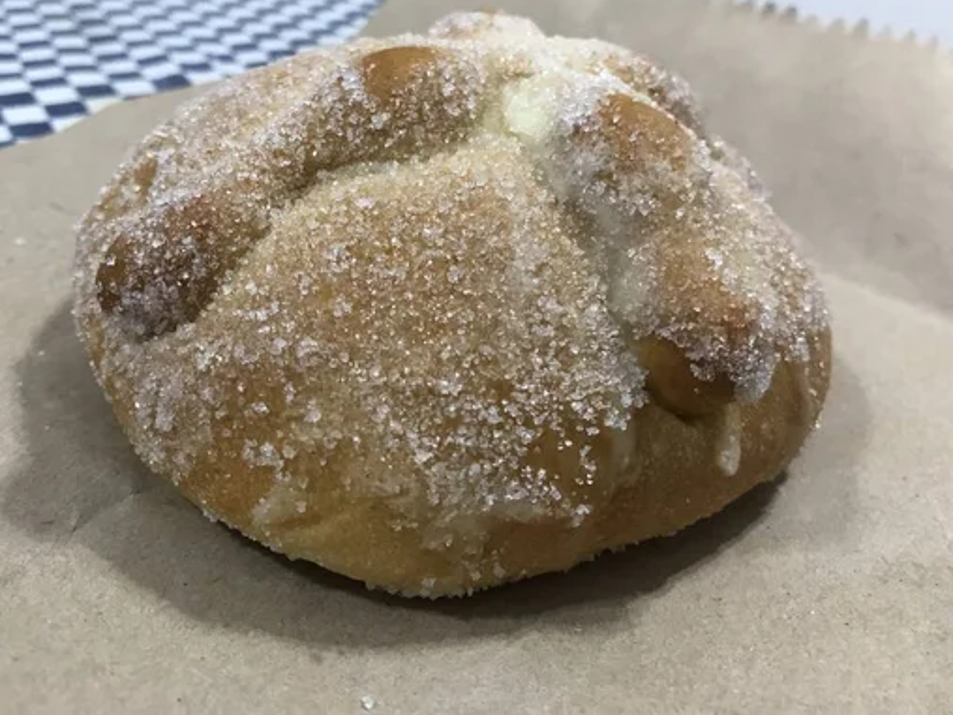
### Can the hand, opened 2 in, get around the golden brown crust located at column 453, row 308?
nope

